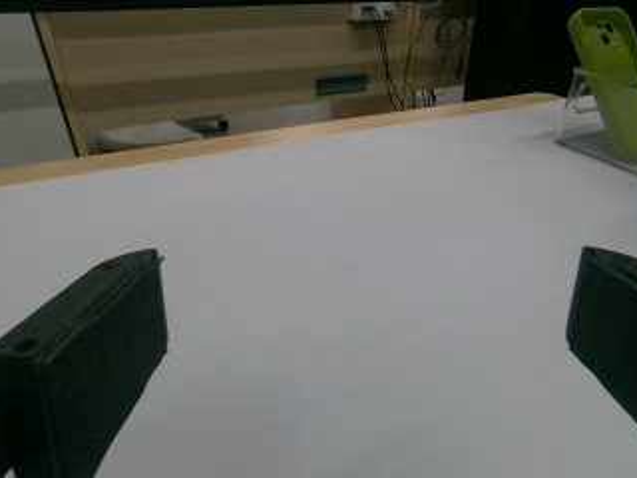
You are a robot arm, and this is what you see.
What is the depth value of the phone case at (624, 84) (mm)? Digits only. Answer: 369
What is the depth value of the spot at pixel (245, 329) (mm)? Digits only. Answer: 218
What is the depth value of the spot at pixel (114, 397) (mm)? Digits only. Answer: 72
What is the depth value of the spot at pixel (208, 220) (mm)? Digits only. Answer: 307
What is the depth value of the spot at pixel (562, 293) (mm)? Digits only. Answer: 243
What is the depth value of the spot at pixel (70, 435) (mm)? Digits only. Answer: 61
